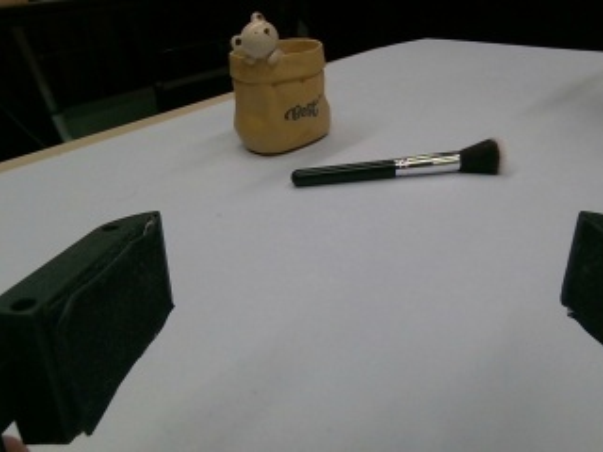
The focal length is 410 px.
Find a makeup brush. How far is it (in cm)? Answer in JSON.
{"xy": [473, 161], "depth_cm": 28.6}
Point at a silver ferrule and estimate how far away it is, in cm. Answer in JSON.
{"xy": [430, 164], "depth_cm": 29.1}
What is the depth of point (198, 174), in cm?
32.7
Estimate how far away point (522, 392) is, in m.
0.150
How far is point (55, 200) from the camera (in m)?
0.309
